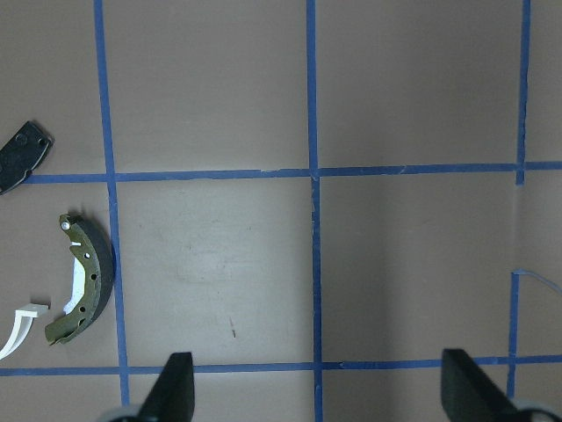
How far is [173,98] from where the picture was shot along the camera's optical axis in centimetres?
46.2

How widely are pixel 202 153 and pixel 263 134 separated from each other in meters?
0.07

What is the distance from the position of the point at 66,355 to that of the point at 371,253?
395 millimetres

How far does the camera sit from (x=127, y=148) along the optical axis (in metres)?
0.47

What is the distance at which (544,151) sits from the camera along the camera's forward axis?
475 mm

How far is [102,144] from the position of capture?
0.47 meters

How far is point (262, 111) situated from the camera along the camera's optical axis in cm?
46.5

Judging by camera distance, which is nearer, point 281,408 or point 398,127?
point 398,127

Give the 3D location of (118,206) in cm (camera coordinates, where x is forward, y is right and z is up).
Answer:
(48.1, -19.9, 0.5)

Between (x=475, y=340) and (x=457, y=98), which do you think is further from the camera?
(x=475, y=340)

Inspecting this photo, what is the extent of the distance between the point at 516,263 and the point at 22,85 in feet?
2.00

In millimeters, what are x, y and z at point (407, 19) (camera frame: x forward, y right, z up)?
(450, 130, 209)

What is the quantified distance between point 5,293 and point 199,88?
0.34 metres

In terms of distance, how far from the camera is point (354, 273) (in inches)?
19.47

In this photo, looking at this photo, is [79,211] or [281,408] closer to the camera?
[79,211]

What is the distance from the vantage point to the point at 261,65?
45.7 centimetres

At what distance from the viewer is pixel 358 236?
1.601 ft

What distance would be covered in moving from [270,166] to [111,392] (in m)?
0.35

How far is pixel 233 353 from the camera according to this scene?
0.51 metres

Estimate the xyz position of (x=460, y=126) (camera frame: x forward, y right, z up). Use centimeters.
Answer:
(47.0, 19.7, 9.6)

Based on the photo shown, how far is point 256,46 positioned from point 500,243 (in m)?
0.36
